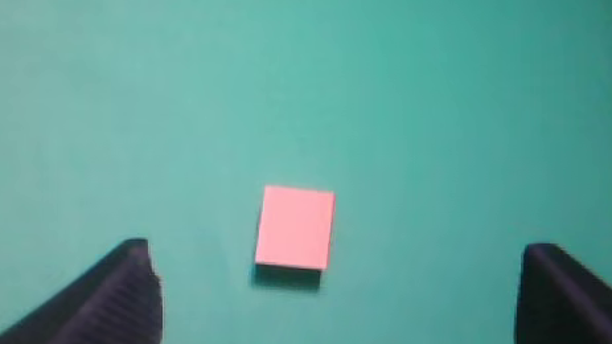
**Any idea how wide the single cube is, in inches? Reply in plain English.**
Just about 1.1 inches.

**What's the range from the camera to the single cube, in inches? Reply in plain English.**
About 10.4 inches.

